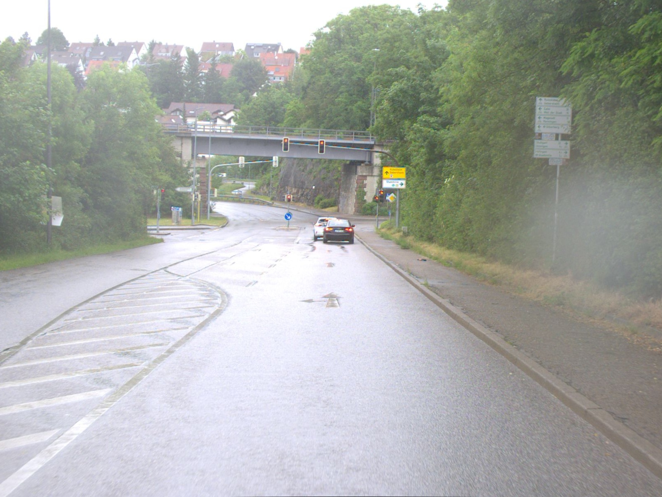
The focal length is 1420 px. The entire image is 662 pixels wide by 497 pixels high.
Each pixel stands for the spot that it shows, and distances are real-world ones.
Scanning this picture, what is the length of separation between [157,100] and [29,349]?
166ft

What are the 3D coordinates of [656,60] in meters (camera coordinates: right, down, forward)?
(4.61, -2.64, 20.01)

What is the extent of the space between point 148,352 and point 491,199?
117 feet

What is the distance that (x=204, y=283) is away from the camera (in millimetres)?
31953

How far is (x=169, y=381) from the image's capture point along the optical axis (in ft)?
44.0

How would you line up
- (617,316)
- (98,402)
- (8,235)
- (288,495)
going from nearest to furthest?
(288,495)
(98,402)
(617,316)
(8,235)

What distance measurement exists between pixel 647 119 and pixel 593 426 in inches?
439

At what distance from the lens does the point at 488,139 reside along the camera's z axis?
166 feet

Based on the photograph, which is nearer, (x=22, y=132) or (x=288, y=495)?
(x=288, y=495)

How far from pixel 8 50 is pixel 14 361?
3775 centimetres

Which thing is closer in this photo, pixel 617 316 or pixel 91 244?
pixel 617 316

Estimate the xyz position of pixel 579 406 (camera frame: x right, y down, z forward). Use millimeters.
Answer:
(1984, 1249, 11314)

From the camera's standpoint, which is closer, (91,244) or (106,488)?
(106,488)

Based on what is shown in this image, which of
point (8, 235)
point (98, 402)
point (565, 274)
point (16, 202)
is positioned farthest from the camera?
point (8, 235)

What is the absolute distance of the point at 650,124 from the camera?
2110 cm

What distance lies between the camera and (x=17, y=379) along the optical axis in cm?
1334

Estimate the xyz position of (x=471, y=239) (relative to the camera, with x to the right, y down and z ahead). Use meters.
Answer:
(5.44, -0.35, 54.92)

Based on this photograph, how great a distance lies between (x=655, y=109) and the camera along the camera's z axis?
2075 cm

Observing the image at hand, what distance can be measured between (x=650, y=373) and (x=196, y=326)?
7.40 metres

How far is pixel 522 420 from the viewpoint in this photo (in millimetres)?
10741

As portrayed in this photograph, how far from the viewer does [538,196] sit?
34865 mm

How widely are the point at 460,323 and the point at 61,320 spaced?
5865 millimetres

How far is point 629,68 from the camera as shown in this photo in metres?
22.5
